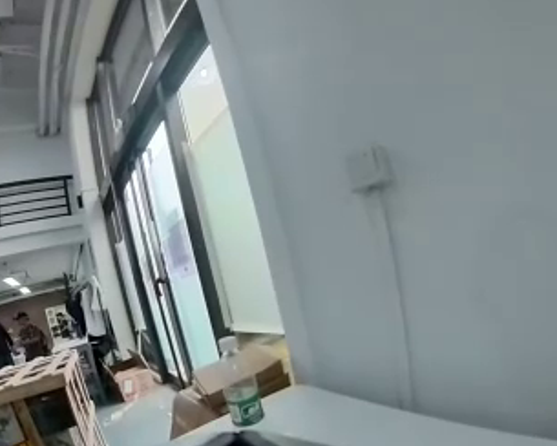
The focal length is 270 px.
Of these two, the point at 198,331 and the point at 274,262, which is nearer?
the point at 274,262

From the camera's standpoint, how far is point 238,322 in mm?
1580

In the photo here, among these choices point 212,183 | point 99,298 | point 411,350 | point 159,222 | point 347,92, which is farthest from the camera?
point 99,298

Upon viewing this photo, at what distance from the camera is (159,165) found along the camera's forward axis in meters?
2.13

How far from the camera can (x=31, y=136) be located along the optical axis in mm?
3896

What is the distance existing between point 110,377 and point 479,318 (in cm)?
322.5

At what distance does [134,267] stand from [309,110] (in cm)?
271.6

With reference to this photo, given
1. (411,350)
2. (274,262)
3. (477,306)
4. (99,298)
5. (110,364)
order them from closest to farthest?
1. (477,306)
2. (411,350)
3. (274,262)
4. (110,364)
5. (99,298)

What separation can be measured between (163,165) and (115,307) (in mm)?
2332

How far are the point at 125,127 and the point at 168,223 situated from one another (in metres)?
1.07

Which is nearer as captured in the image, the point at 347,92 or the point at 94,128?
the point at 347,92

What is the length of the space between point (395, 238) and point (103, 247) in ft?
12.68

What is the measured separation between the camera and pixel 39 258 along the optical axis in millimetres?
3871

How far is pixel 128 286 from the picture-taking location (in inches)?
127.46

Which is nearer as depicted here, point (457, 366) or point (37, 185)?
point (457, 366)

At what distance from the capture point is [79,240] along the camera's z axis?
12.915 feet

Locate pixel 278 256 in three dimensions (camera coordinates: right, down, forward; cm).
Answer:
(0.1, 9.5, 78.4)

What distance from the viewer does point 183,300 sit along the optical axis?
2.03 m

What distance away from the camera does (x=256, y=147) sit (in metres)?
0.83

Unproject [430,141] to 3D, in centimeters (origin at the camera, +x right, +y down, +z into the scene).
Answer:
(28.7, -16.3, 51.4)

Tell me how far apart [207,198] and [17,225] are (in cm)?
393.1

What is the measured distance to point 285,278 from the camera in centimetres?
77.0

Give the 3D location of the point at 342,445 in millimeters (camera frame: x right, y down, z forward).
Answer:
(128, 384, 387)
